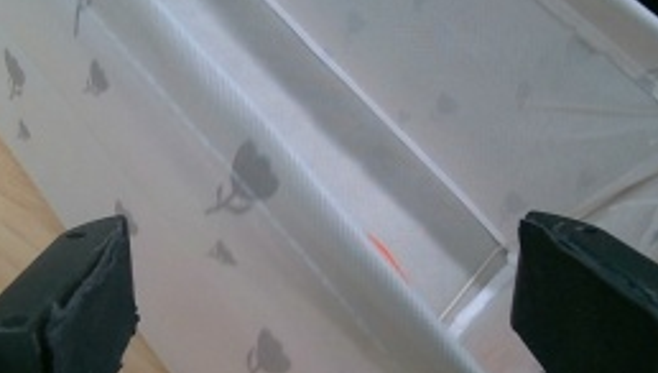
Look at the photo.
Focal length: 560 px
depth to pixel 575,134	0.39 m.
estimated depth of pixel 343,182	0.43 m.
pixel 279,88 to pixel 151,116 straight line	0.27 m.
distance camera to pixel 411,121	0.47 m.
